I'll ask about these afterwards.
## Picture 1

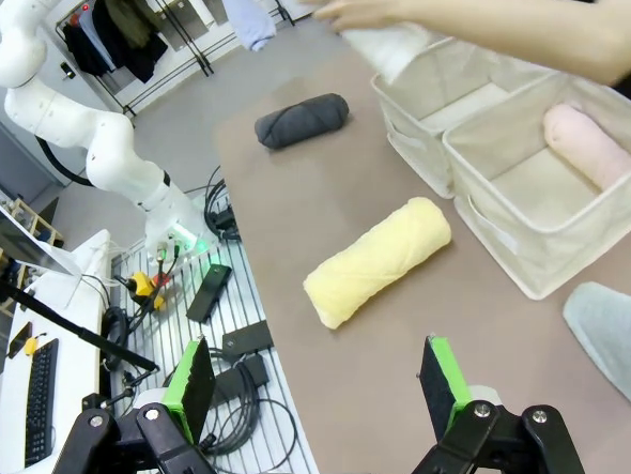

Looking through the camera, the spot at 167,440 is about 8 centimetres away.
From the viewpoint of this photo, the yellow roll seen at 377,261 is 52 centimetres away.
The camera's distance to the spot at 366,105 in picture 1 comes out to 85 centimetres.
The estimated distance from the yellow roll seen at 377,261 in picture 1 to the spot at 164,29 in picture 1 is 411 centimetres.
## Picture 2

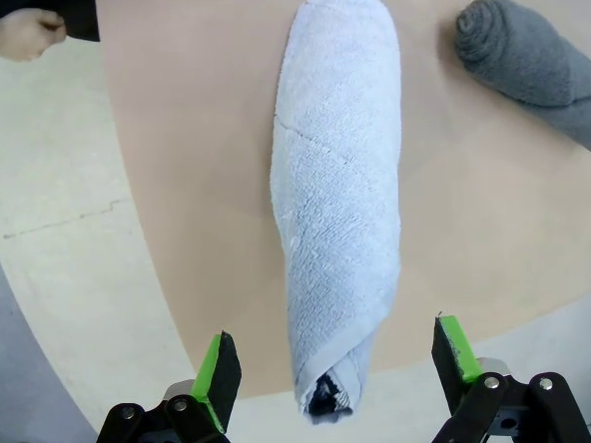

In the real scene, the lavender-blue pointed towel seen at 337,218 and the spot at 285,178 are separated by 4 centimetres, point to point.
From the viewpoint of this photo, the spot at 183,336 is 32 centimetres away.
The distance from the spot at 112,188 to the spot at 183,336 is 97 centimetres.
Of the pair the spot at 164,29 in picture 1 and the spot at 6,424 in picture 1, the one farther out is the spot at 164,29 in picture 1.
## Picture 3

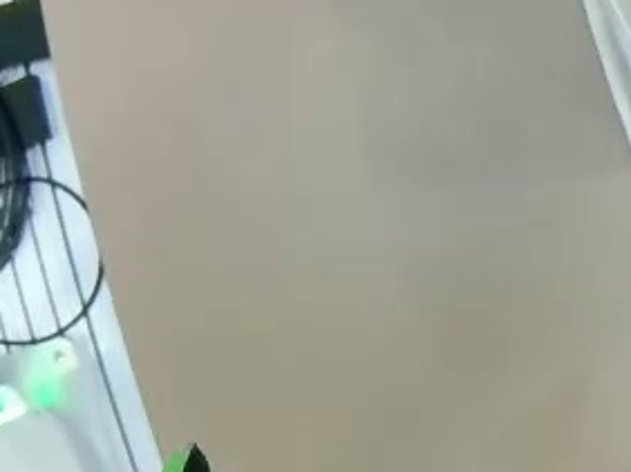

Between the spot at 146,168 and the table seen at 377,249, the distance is 16 centimetres.
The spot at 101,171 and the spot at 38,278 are 22 centimetres apart.
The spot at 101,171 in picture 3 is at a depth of 53 centimetres.
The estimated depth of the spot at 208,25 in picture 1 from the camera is 365 centimetres.
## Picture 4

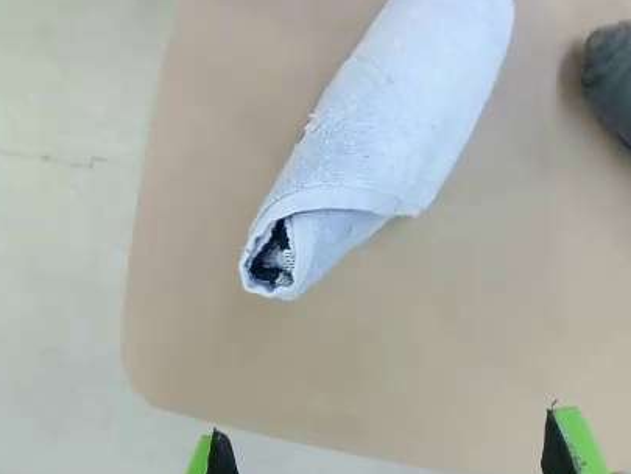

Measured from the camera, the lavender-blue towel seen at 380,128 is 23 centimetres away.
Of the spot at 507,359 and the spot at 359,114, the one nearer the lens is the spot at 359,114.
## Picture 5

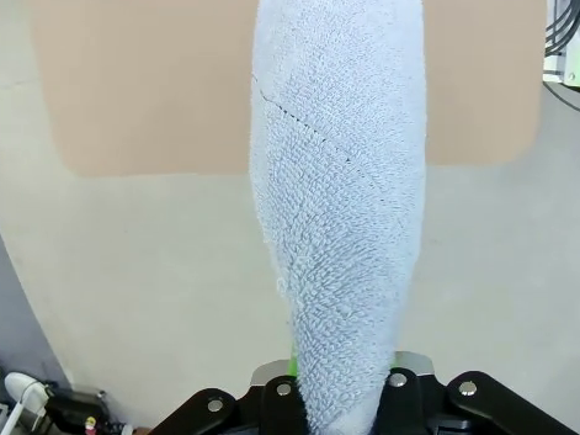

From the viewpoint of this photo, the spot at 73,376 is 214 centimetres away.
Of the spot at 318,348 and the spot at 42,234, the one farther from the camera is the spot at 42,234.
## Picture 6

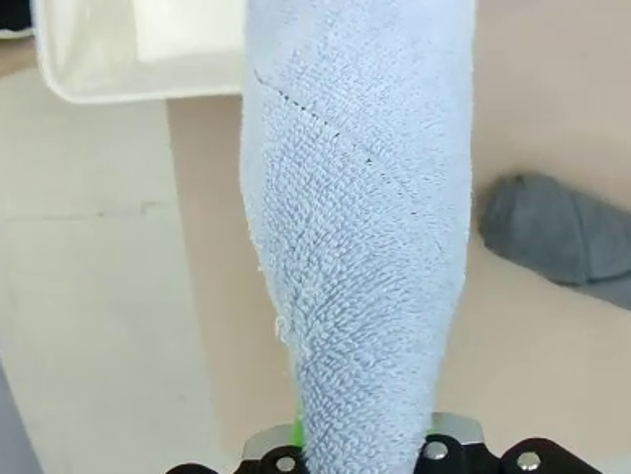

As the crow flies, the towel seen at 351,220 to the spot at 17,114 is 158 centimetres.
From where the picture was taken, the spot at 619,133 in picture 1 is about 44 centimetres away.
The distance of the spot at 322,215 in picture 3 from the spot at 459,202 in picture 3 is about 9 centimetres.
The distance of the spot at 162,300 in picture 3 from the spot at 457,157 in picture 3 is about 21 centimetres.
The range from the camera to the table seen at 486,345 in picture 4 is 40 centimetres.
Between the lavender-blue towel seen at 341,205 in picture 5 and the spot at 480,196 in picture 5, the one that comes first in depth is the lavender-blue towel seen at 341,205 in picture 5.
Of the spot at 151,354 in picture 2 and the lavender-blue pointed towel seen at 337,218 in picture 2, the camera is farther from the spot at 151,354 in picture 2.
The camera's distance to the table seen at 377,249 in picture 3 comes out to 50 centimetres.
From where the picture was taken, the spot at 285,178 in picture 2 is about 18 centimetres away.
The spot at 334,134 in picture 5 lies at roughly 12 centimetres from the camera.
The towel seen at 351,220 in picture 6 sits 12 centimetres from the camera.
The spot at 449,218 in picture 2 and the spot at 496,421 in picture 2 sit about 25 centimetres from each other.
